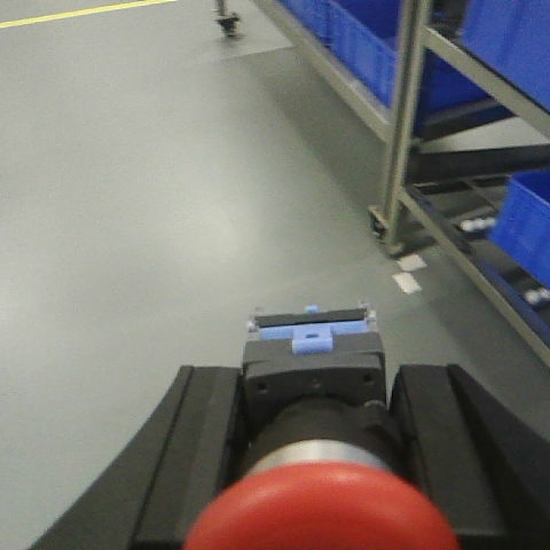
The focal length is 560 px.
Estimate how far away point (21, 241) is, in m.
1.66
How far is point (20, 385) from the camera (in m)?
1.33
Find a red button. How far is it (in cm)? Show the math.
Location: (319, 504)
Edges: (207, 506), (434, 506)
Size in the image = 434 - 207 = 227 px
Actual size ≈ 2.9 cm
Depth = focal length × actual size / size in the image = 560 × 2.9 / 227 = 7.2 cm
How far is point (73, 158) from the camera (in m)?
1.94
